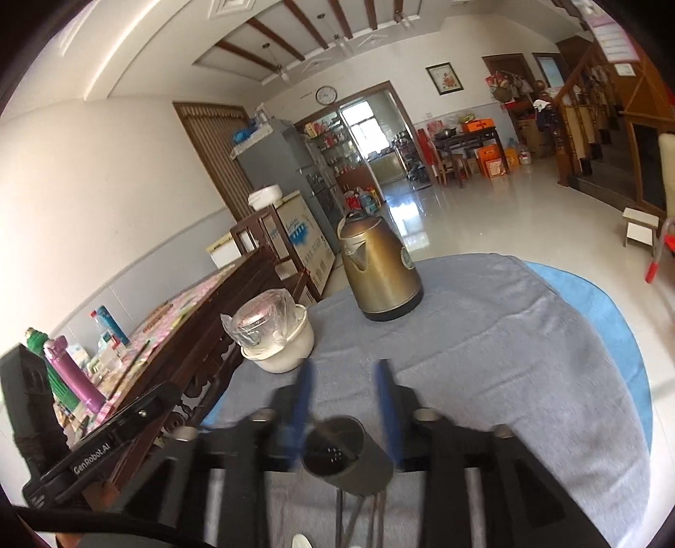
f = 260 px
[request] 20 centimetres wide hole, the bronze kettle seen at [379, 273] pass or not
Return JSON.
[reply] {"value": true}
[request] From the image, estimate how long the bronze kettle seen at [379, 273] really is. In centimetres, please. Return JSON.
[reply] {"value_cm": 23.0}
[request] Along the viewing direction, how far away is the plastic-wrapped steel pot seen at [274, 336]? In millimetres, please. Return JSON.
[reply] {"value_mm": 498}
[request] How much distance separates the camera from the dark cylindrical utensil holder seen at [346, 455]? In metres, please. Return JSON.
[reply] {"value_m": 0.227}
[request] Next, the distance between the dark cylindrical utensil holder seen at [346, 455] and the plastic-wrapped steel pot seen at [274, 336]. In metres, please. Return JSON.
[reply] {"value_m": 0.315}
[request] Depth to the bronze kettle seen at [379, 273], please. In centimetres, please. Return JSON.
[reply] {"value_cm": 49.8}
